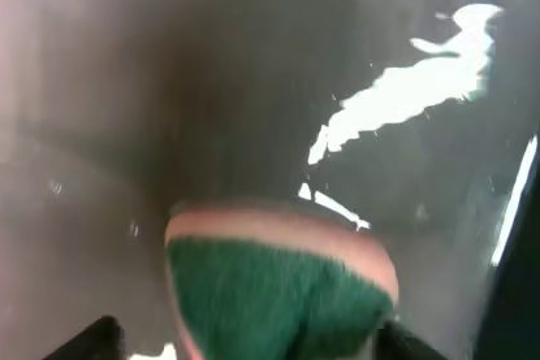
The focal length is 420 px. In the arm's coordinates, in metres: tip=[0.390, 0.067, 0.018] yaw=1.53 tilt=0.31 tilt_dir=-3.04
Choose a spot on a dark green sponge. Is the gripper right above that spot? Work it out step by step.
Dark green sponge: pixel (283, 313)
Spot straight below the gripper: (244, 339)
Offset right in the image ≈ 0.009 m
Offset up in the image ≈ 0.009 m
Image right, in the arm's axes = (cos(yaw), sin(yaw)) = (cos(1.53), sin(1.53)) = (0.041, 0.999)
Image up, in the arm's axes = (-sin(yaw), cos(yaw)) = (-0.999, 0.041)
Move = offset right * image right + offset up * image up = 0.009 * (0.041, 0.999) + 0.009 * (-0.999, 0.041) = (-0.009, 0.009) m
Target = tip + move = (0.390, 0.067) + (-0.009, 0.009) = (0.381, 0.076) m
Length of the move = sqrt((-0.009)^2 + 0.009^2) = 0.013 m
Lined up (within 0.02 m)? 0.013 < 0.02, so yes
